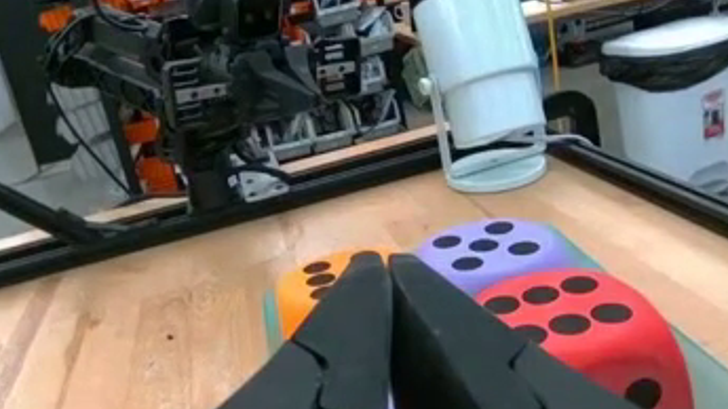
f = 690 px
The estimated depth of the spot at <178, 355> from the camera is 50.6 centimeters.
The estimated depth of the spot at <431, 273> from the camera is 9.9 centimeters.
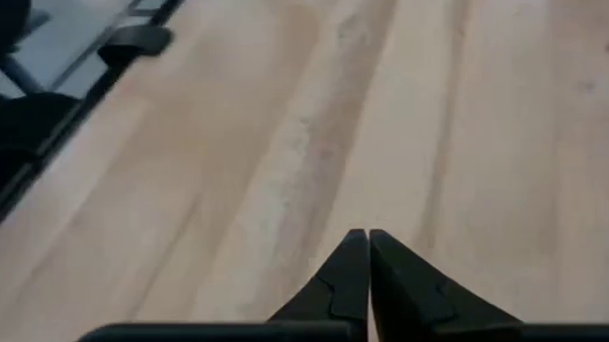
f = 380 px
The estimated depth of the spot at <72, 89> from the camera is 26.5 centimeters.
The estimated depth of the spot at <133, 196> from the camera is 19.5 centimeters.
